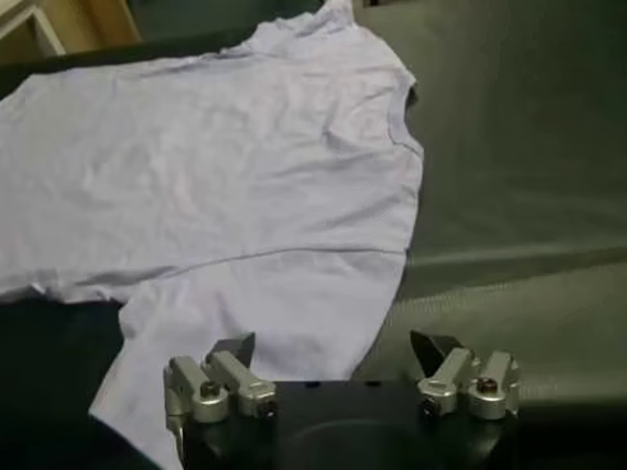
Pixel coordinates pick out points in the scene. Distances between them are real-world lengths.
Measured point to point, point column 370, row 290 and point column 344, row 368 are six centimetres apart.
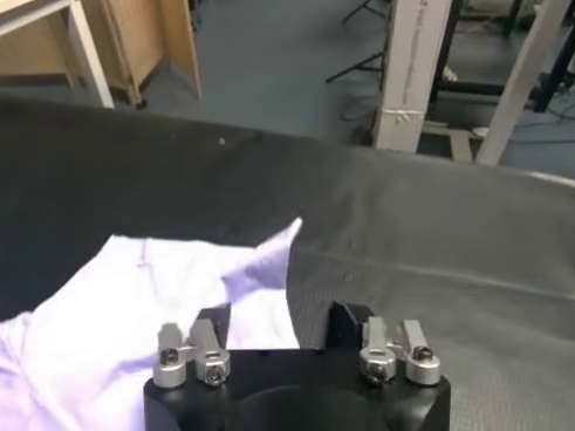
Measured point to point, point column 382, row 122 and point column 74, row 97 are one hundred seventy-eight centimetres apart.
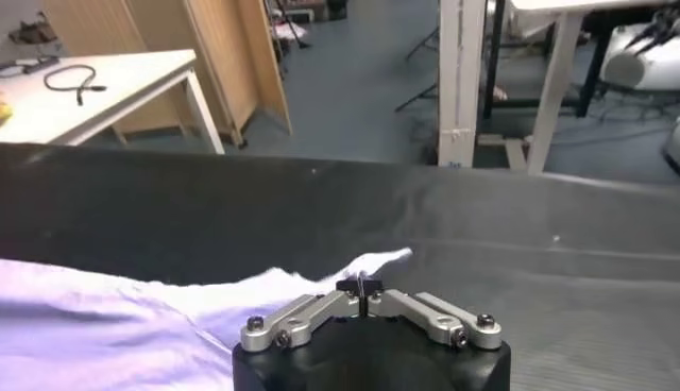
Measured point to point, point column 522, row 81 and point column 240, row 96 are one hundred eighty-nine centimetres apart.
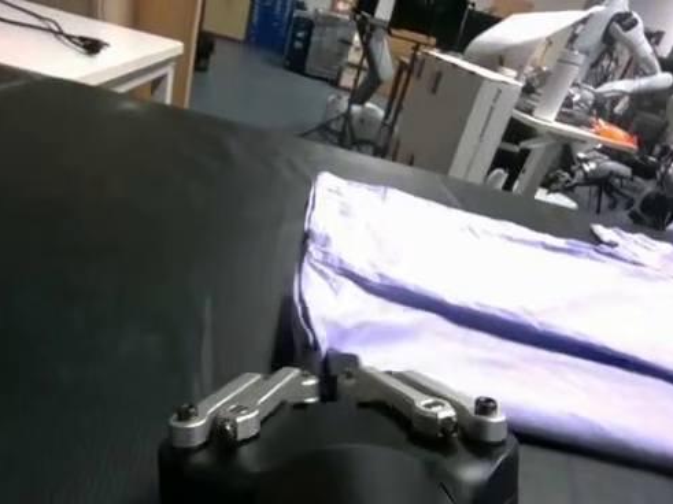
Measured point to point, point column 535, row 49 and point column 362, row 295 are two hundred thirty-two centimetres apart.
